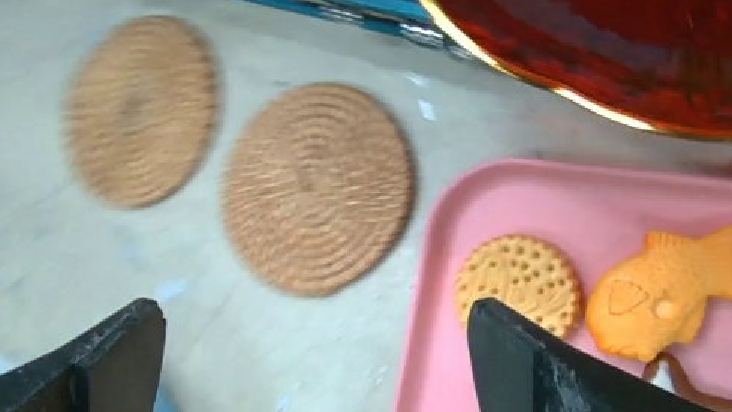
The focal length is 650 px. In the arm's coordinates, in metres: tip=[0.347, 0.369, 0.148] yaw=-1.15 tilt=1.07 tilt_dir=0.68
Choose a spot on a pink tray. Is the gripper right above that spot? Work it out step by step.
Pink tray: pixel (589, 207)
Where the gripper would land: (459, 313)
Gap right in the image ≈ 0.054 m
Gap up in the image ≈ 0.042 m
Image right, in the arm's axes = (cos(yaw), sin(yaw)) = (cos(-1.15), sin(-1.15)) = (0.408, -0.913)
Image up, in the arm's axes = (-sin(yaw), cos(yaw)) = (0.913, 0.408)
Move = gap right × image right + gap up × image up = 0.054 × (0.408, -0.913) + 0.042 × (0.913, 0.408) = (0.060, -0.032) m
New position = tip + move = (0.347, 0.369) + (0.060, -0.032) = (0.407, 0.337) m
Length of the move = √(0.060² + (-0.032)²) = 0.068 m
Lined up (within 0.02 m)? 0.068 ≥ 0.02, so no
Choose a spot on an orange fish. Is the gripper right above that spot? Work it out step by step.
Orange fish: pixel (647, 301)
Where the gripper would land: (459, 313)
Gap right in the image ≈ 0.072 m
Gap up in the image ≈ 0.004 m
Image right, in the arm's axes = (cos(yaw), sin(yaw)) = (cos(-1.15), sin(-1.15)) = (0.408, -0.913)
Image up, in the arm's axes = (-sin(yaw), cos(yaw)) = (0.913, 0.408)
Move = gap right × image right + gap up × image up = 0.072 × (0.408, -0.913) + 0.004 × (0.913, 0.408) = (0.033, -0.064) m
New position = tip + move = (0.347, 0.369) + (0.033, -0.064) = (0.380, 0.305) m
Length of the move = √(0.033² + (-0.064)²) = 0.072 m
Lined up (within 0.02 m)? 0.072 ≥ 0.02, so no
